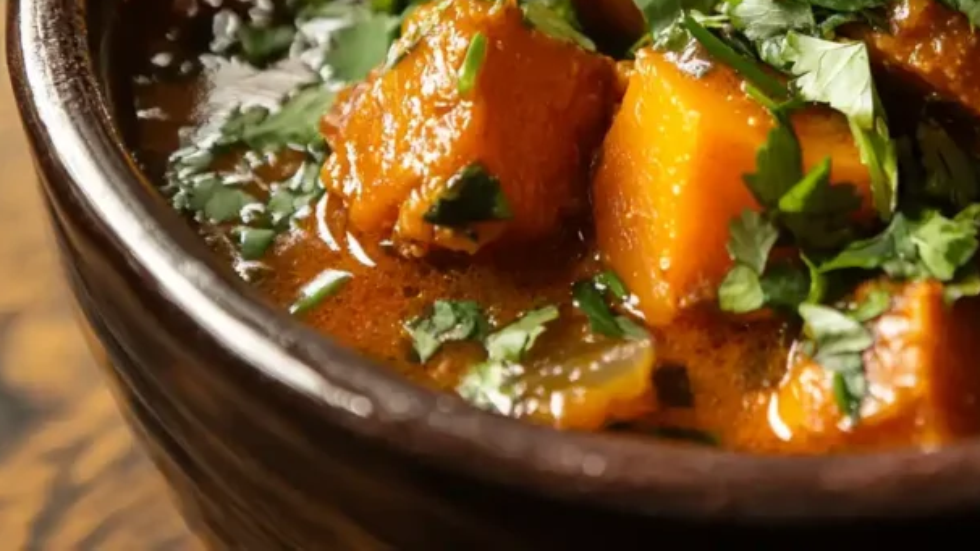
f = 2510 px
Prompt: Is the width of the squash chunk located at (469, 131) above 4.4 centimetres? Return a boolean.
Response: false

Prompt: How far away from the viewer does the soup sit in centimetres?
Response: 25.3 centimetres

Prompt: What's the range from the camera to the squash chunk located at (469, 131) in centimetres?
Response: 25.4 centimetres

